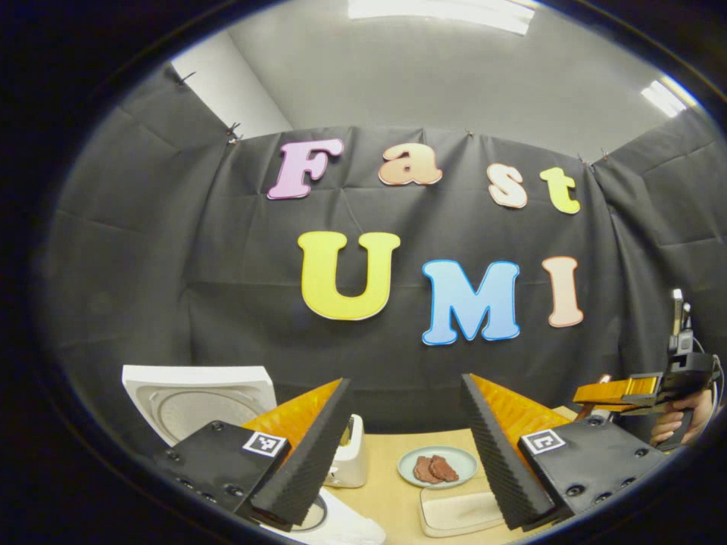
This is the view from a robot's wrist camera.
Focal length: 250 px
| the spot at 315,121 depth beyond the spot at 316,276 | 52 in |
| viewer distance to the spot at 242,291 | 34 in |
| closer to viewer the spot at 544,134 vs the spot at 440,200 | the spot at 440,200 |
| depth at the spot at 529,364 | 28 in |
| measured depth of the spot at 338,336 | 32 in |
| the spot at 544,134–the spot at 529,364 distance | 102 in |
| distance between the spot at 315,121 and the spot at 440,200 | 89 in |
